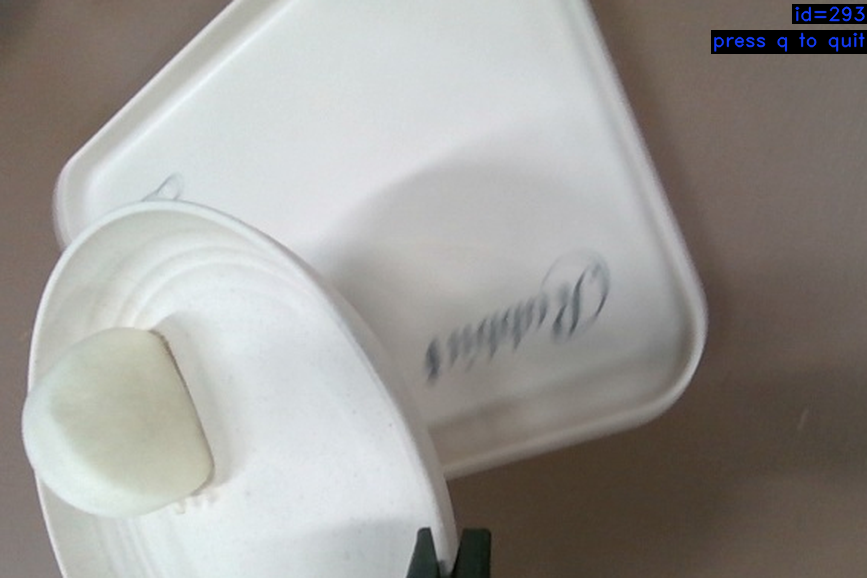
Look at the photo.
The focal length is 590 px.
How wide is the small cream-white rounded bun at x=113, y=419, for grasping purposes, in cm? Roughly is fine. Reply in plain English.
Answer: The real width of the small cream-white rounded bun at x=113, y=419 is roughly 6 cm.
